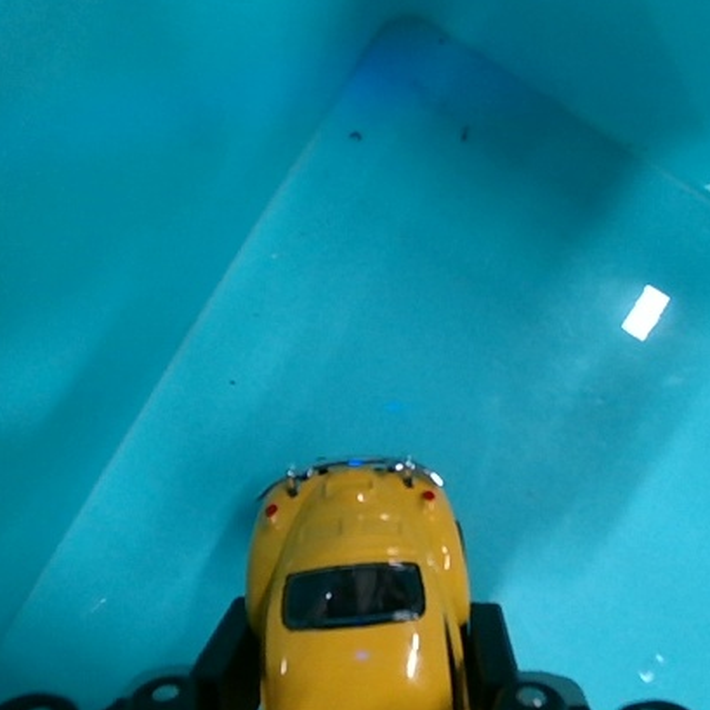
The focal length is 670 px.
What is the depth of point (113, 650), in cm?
17.8
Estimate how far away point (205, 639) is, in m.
0.178
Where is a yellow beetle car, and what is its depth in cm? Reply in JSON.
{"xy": [355, 582], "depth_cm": 12.8}
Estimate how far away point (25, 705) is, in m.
0.110
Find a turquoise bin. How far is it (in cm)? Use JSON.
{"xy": [200, 235], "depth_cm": 15.0}
